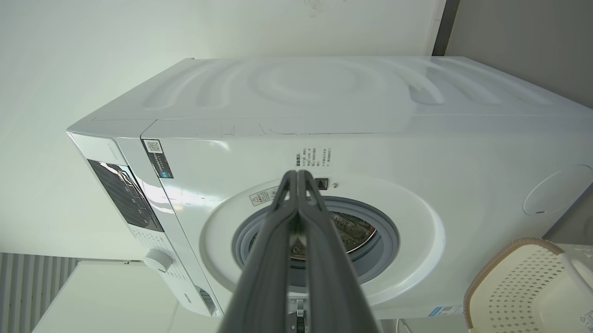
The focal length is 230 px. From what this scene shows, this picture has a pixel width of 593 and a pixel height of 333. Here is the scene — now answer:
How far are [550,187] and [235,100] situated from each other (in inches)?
21.76

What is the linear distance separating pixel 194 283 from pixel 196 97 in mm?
435

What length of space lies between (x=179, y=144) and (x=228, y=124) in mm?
70

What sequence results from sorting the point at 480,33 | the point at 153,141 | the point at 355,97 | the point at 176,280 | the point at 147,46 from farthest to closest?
the point at 147,46 → the point at 480,33 → the point at 176,280 → the point at 355,97 → the point at 153,141

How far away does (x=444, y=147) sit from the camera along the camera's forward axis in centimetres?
31.1

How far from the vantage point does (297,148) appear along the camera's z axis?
30.6 cm

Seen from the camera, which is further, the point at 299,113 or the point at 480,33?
the point at 480,33

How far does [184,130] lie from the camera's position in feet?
1.015

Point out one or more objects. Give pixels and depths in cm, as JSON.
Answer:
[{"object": "basket", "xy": [519, 282], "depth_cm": 44.6}]

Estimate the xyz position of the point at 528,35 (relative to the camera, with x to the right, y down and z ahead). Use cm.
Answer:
(52.5, -28.8, 48.3)

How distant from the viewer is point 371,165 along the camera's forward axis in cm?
32.4

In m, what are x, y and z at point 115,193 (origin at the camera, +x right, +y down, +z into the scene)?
(-0.306, 0.051, 0.382)

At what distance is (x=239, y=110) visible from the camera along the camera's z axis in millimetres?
362

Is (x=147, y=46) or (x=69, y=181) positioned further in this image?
(x=69, y=181)

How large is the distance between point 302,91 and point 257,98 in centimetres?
9.3

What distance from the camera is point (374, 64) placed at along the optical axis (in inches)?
26.55

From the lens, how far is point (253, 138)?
0.299 metres

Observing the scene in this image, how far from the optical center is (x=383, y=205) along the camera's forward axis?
0.403 meters
